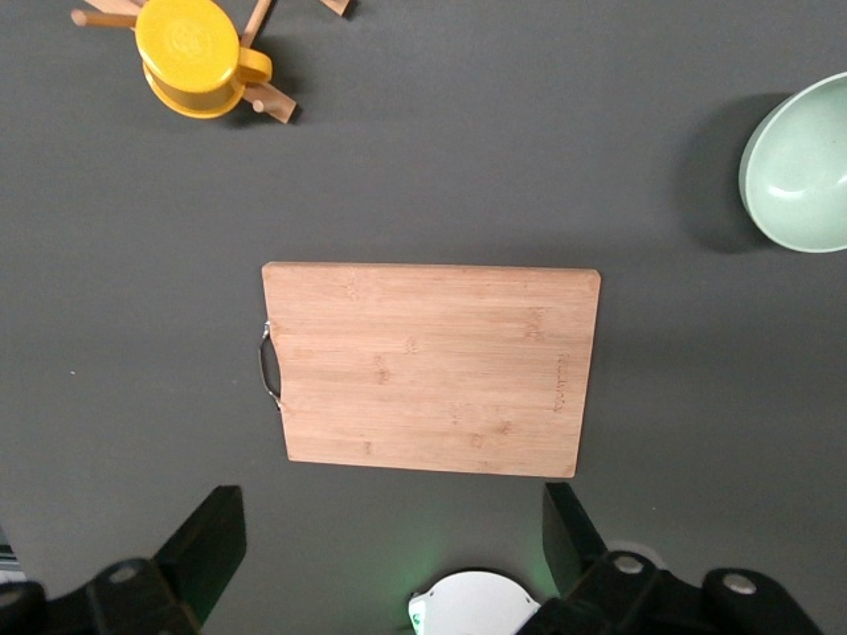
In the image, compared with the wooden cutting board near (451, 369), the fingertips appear lower.
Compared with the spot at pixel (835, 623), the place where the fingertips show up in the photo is higher.
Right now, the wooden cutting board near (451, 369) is 37 cm from the gripper tips.
